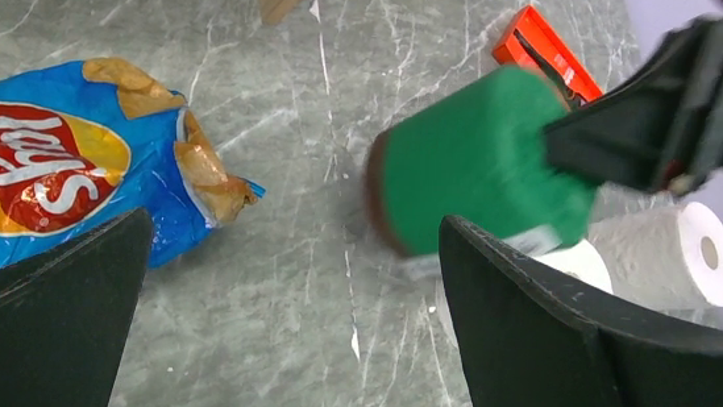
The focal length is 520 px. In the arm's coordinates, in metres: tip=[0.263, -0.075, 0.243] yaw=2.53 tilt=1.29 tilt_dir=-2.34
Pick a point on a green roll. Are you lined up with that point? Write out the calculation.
Green roll: pixel (468, 158)
Where the gripper would land, going straight down: (128, 297)
Gap right in the picture ≈ 0.138 m
Gap up in the picture ≈ 0.069 m
Picture right, in the arm's axes = (cos(yaw), sin(yaw)) = (cos(2.53), sin(2.53)) = (-0.819, 0.574)
Picture up, in the arm's axes = (-sin(yaw), cos(yaw)) = (-0.574, -0.819)
Move = gap right * picture right + gap up * picture up = 0.138 * (-0.819, 0.574) + 0.069 * (-0.574, -0.819) = (-0.153, 0.023) m
Goal = tip + move = (0.263, -0.075) + (-0.153, 0.023) = (0.110, -0.052) m
Distance to move = sqrt((-0.153)^2 + 0.023^2) = 0.155 m
Lined up (within 0.02 m)? 0.155 >= 0.02, so no
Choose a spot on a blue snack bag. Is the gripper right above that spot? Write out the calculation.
Blue snack bag: pixel (20, 162)
Where the gripper would land, going straight down: (128, 297)
Gap right in the picture ≈ -0.077 m
Gap up in the picture ≈ 0.054 m
Picture right, in the arm's axes = (cos(yaw), sin(yaw)) = (cos(2.53), sin(2.53)) = (-0.819, 0.574)
Picture up, in the arm's axes = (-sin(yaw), cos(yaw)) = (-0.574, -0.819)
Move = gap right * picture right + gap up * picture up = -0.077 * (-0.819, 0.574) + 0.054 * (-0.574, -0.819) = (0.032, -0.088) m
Goal = tip + move = (0.263, -0.075) + (0.032, -0.088) = (0.295, -0.163) m
Distance to move = sqrt(0.032^2 + (-0.088)^2) = 0.094 m
Lined up (within 0.02 m)? 0.094 >= 0.02, so no
